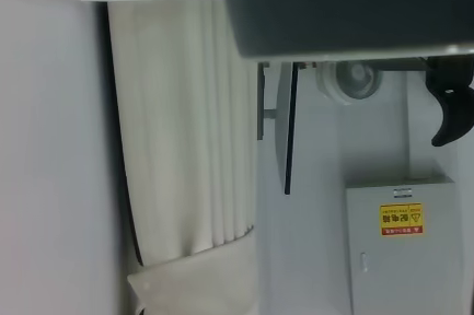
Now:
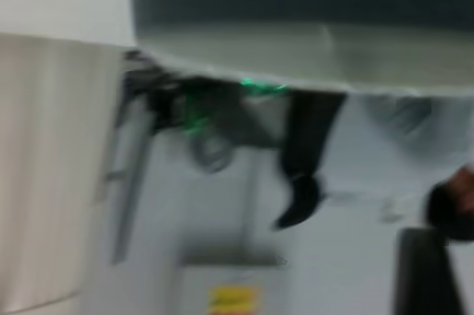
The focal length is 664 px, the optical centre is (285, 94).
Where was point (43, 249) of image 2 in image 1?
[218, 193]
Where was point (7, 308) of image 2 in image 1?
[196, 249]
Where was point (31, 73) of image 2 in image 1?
[177, 33]
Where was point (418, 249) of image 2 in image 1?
on the gripper
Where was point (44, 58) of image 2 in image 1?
[186, 16]
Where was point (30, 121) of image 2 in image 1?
[184, 78]
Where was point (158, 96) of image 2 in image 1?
hidden
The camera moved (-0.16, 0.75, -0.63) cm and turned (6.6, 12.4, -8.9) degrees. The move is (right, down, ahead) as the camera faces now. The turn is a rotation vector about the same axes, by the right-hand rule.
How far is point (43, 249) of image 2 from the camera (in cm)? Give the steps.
Match in image 1: (218, 193)
Lens distortion: small
Without the rotation = (218, 193) rotated by (-6.6, -12.4, 8.9) degrees = (42, 256)
Parallax in y = 256 - 249 = 7 px, too small to triangulate
Estimated depth ≈ 80.6 cm
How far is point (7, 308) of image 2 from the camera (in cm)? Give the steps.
Match in image 1: (196, 249)
Lens distortion: small
Without the rotation = (196, 249) rotated by (-6.6, -12.4, 8.9) degrees = (5, 315)
Parallax in y = 315 - 308 = 7 px, too small to triangulate
Estimated depth ≈ 78.2 cm
